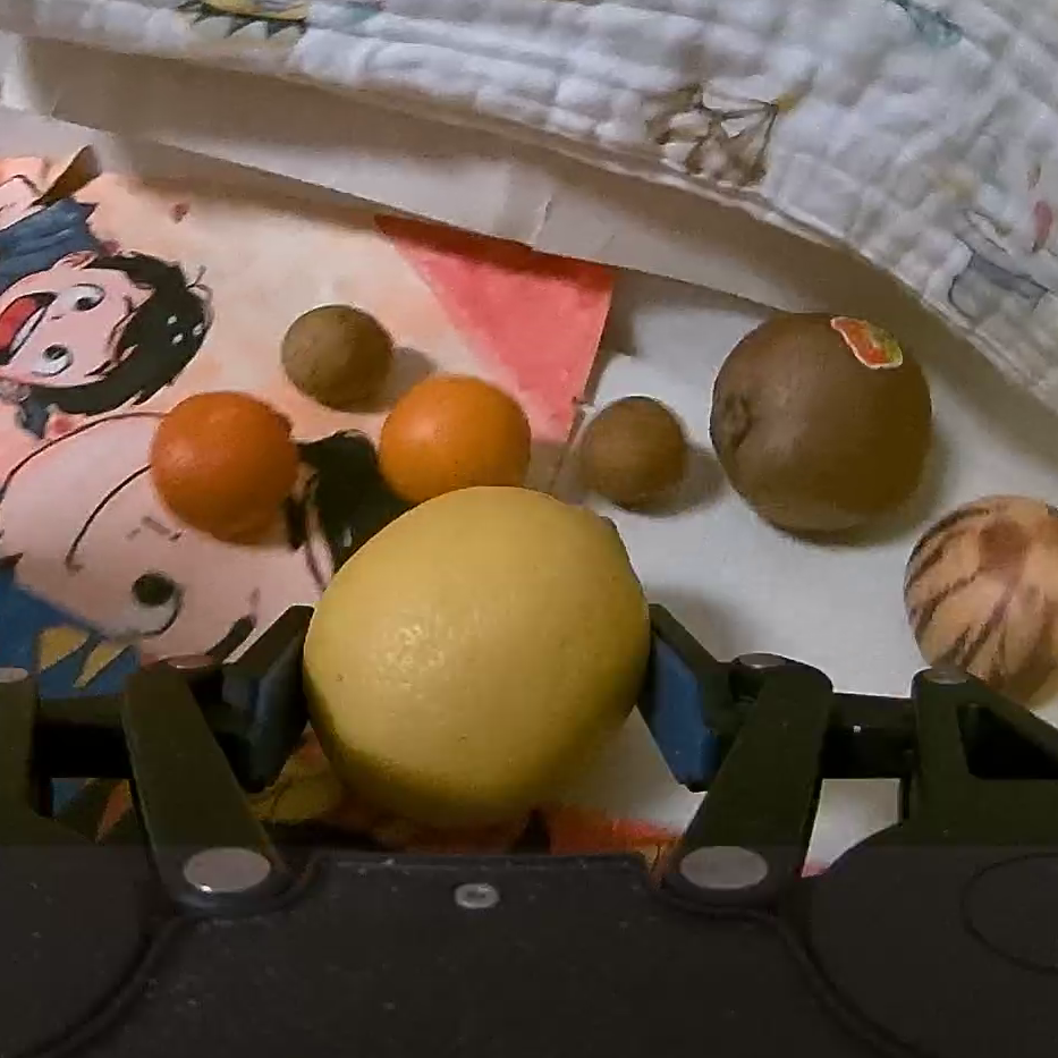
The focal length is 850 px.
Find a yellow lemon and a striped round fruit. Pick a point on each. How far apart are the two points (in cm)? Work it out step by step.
Yellow lemon: pixel (476, 650), depth: about 11.2 cm
Striped round fruit: pixel (1006, 583), depth: about 15.8 cm
Gap across the image: about 11.6 cm
Depth gap = 15.8 - 11.2 = 4.6 cm
Straight-line distance = sqrt(gap across the image^2 + depth gap^2) = sqrt(11.6^2 + 4.6^2) = 12.5 cm
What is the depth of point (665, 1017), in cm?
4.1
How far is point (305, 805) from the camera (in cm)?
14.3
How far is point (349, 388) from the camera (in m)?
0.224
